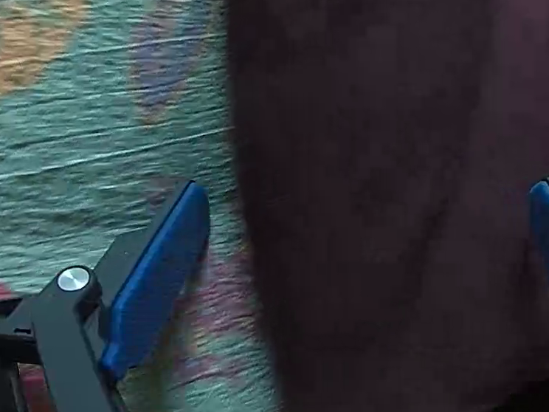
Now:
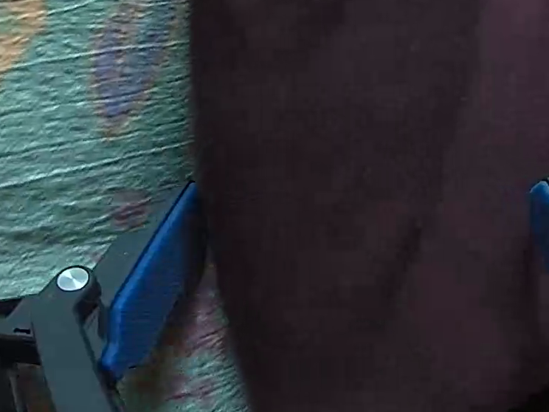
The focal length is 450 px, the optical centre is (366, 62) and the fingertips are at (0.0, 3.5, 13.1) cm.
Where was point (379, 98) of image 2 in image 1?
[397, 97]
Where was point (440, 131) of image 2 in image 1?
[457, 126]
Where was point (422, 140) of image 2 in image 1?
[441, 134]
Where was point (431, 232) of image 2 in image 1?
[441, 229]
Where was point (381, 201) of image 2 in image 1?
[396, 197]
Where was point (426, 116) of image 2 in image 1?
[441, 115]
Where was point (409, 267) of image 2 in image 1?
[423, 262]
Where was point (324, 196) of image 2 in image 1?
[344, 189]
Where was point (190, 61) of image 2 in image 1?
[226, 53]
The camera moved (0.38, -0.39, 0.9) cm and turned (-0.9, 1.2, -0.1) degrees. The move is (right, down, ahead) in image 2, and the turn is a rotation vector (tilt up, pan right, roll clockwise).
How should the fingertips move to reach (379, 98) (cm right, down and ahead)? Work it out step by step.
Same point in image 1: (397, 97)
Lens distortion: small
With the camera's turn undone = (397, 97) rotated by (0.9, -1.2, 0.1) degrees = (387, 90)
Parallax in x = 387 − 379 = 8 px, too small to triangulate
Depth ≈ 13.4 cm
Right of the camera = (x − centre x) × depth / focal length = (379 − 366) × 13.4 / 450 = 0.4 cm
Down from the camera = (y − centre y) × depth / focal length = (98 − 62) × 13.4 / 450 = 1.1 cm
Offset = (right, down, depth) − fingertips = (0.4, 1.1, 13.4) − (0.0, 3.5, 13.1) = (0.4, -2.4, 0.3) cm
Between the fingers? no
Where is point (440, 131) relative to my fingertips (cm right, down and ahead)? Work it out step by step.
Same point in image 1: (457, 126)
Lens distortion: too large to triangulate
Depth ≈ 14.6 cm
Right of the camera = (x − centre x) × depth / focal length = (440 − 366) × 14.6 / 450 = 2.4 cm
Down from the camera = (y − centre y) × depth / focal length = (131 − 62) × 14.6 / 450 = 2.2 cm
Offset = (right, down, depth) − fingertips = (2.4, 2.2, 14.6) − (0.0, 3.5, 13.1) = (2.4, -1.3, 1.5) cm
Between the fingers? no
